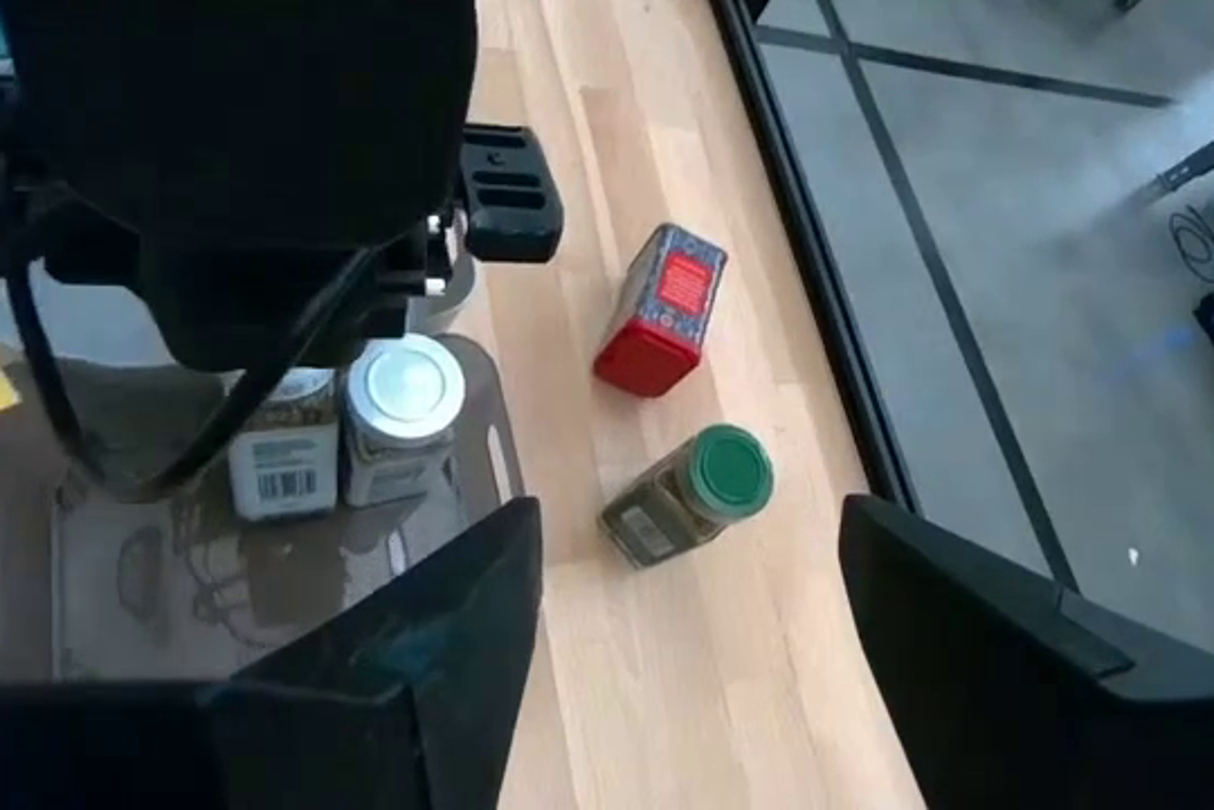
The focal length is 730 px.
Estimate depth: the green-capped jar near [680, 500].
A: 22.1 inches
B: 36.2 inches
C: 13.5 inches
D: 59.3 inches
C
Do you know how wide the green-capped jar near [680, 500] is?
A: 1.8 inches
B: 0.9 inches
A
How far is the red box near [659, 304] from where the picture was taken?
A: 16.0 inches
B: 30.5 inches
A
